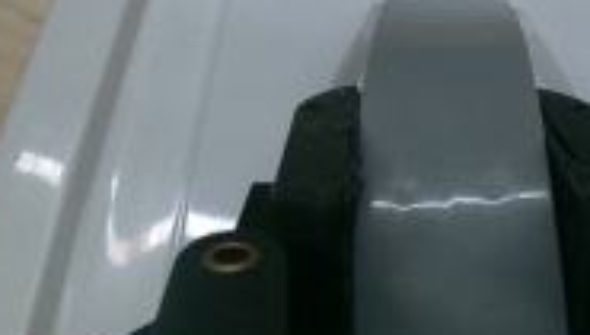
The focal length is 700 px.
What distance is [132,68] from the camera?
0.18 metres

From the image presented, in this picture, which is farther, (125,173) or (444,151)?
(125,173)

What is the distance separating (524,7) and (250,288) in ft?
0.48

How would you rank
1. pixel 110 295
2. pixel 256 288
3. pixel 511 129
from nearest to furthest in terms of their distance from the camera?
pixel 256 288, pixel 511 129, pixel 110 295

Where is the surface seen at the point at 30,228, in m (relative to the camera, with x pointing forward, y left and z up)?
(0.167, 0.059, -0.013)

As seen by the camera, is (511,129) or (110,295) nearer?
(511,129)

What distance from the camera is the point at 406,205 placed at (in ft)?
0.28

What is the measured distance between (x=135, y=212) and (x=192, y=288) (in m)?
0.10

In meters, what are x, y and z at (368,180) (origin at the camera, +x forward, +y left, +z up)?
(0.088, -0.009, -0.002)

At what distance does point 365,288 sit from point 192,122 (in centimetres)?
10.4

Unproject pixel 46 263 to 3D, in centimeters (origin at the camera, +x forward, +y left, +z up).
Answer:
(16.5, 5.5, -2.1)

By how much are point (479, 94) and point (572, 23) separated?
0.11 meters

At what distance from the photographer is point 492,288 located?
0.262ft

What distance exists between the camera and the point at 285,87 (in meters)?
0.18

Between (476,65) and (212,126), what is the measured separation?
0.09 meters

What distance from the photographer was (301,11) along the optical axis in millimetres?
187

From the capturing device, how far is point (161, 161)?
0.17 m

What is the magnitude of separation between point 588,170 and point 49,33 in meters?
0.15

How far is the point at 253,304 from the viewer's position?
0.07m

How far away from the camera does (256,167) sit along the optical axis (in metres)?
0.17

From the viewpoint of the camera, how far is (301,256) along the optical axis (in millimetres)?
78

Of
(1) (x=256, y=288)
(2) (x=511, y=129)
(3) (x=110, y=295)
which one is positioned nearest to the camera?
(1) (x=256, y=288)

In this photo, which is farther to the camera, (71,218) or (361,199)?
(71,218)
